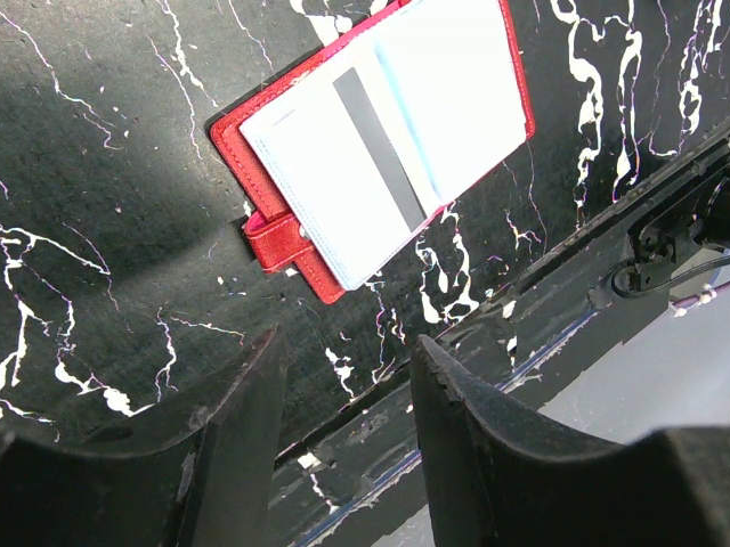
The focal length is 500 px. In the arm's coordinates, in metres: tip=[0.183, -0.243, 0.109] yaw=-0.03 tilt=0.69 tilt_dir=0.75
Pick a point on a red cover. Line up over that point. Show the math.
Red cover: pixel (272, 228)
Where the gripper would land: (242, 246)
Offset right in the picture ~ 0.010 m
Offset up in the picture ~ 0.010 m
Picture right, in the arm's axes = (cos(yaw), sin(yaw)) = (cos(-0.03), sin(-0.03)) = (1.000, -0.030)
Picture up, in the arm's axes = (-sin(yaw), cos(yaw)) = (0.030, 1.000)
Move = offset right * picture right + offset up * picture up = 0.010 * (1.000, -0.030) + 0.010 * (0.030, 1.000) = (0.010, 0.010) m
Target = tip + move = (0.183, -0.243) + (0.010, 0.010) = (0.193, -0.233) m
Length of the move = sqrt(0.010**2 + 0.010**2) = 0.014 m
Lined up before moving (within 0.02 m)? 0.014 < 0.02, so yes
